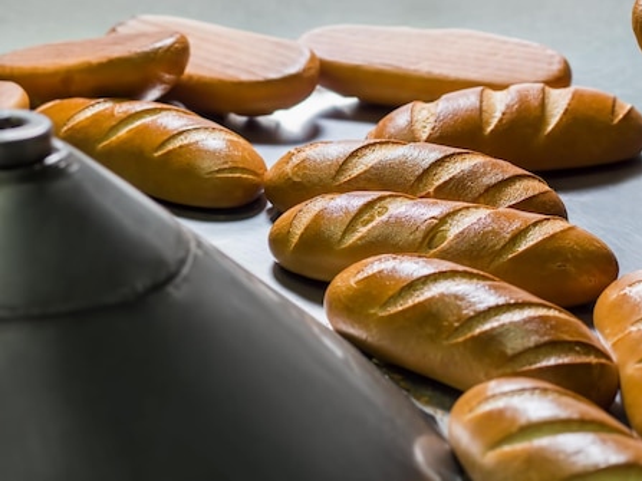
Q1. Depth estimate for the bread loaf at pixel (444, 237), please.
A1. 1.22 metres

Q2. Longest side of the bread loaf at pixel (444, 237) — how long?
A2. 0.25 metres

